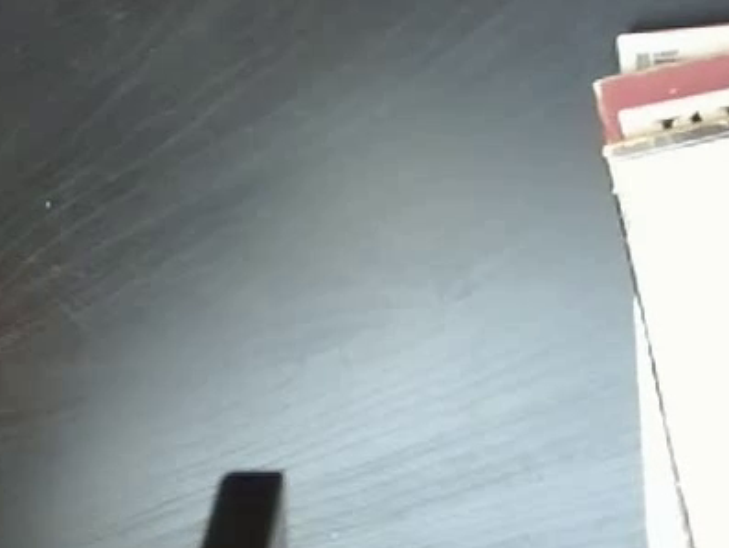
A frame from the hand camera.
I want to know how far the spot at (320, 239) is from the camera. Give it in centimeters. 55 centimeters
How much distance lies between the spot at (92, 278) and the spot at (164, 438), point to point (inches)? 3 inches
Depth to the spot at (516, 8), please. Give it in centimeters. 49 centimeters
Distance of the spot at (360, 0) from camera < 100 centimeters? Yes
